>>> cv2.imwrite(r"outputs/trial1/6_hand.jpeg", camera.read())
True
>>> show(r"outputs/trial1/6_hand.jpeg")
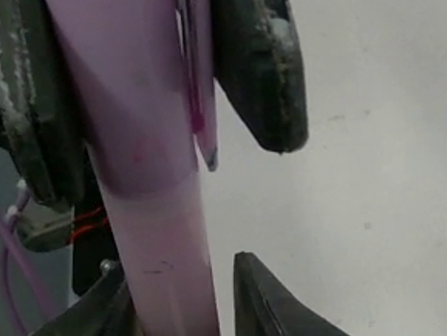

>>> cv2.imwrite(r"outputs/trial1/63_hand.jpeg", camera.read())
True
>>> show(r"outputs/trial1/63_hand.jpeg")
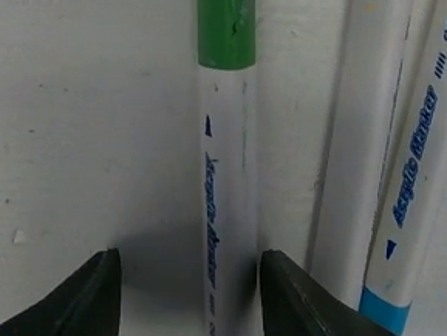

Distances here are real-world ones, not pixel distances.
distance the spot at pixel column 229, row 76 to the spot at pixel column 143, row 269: 0.055 meters
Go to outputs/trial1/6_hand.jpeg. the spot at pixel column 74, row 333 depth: 0.090 meters
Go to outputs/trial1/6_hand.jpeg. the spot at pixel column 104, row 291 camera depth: 0.109 meters
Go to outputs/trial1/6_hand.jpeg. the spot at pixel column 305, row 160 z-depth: 0.457 meters
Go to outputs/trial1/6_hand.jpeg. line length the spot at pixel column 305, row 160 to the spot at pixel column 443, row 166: 0.097 meters
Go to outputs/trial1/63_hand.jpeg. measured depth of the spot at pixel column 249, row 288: 0.145 meters
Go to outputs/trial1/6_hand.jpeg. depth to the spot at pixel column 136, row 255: 0.089 meters
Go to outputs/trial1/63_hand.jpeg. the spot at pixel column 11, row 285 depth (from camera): 0.150 meters
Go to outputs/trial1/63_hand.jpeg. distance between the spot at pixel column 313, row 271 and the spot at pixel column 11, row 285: 0.076 meters
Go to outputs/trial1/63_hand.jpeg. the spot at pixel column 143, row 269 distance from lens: 0.152 meters
